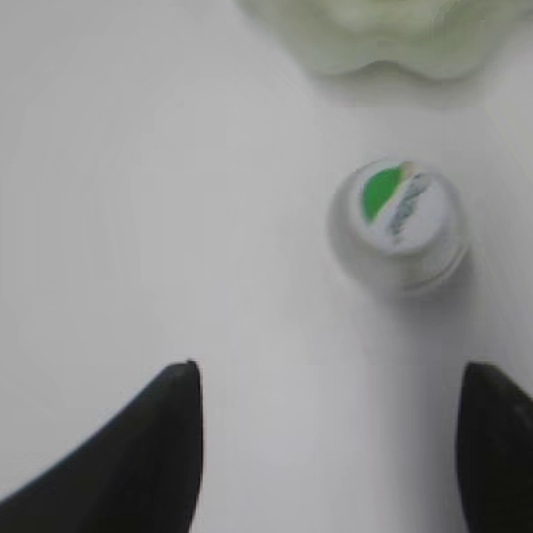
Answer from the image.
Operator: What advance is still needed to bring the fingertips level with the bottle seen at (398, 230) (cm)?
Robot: 12.5 cm
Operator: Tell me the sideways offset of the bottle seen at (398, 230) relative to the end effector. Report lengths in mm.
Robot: right: 27 mm
